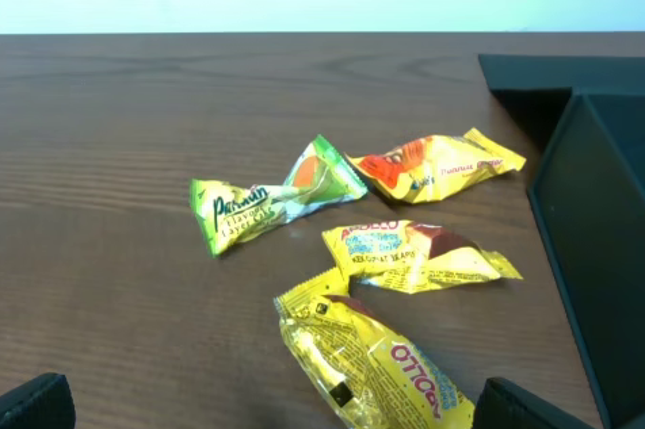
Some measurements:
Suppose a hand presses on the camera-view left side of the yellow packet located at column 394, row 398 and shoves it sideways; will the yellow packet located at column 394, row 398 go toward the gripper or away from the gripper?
away from the gripper
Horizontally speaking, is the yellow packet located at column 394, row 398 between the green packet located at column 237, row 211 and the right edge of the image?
yes
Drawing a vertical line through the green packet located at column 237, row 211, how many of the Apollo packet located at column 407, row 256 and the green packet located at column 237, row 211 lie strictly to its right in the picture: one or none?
one
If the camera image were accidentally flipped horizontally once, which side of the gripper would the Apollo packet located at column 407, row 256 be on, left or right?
left
